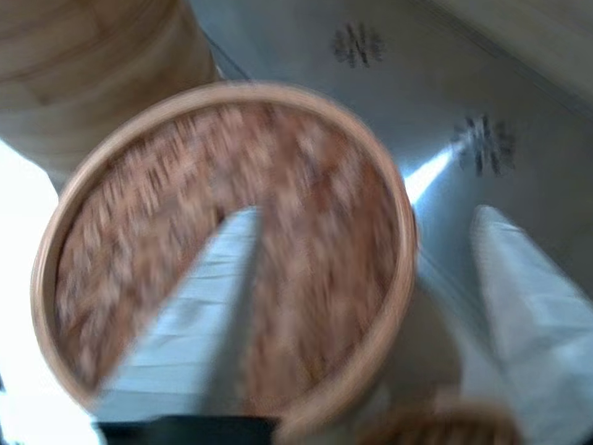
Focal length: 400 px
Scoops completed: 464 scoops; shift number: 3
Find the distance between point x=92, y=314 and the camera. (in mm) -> 283 millimeters.
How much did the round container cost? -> Can't tell from the photo.
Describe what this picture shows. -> A blurry close-up shows two pale gripper fingers over a round, brown-rimmed container with a mottled reddish-brown inside, next to a shiny grey surface with dark markings.
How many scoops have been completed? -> 464 scoops
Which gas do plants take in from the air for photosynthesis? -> Carbon dioxide
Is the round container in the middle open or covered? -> It is open at the top.
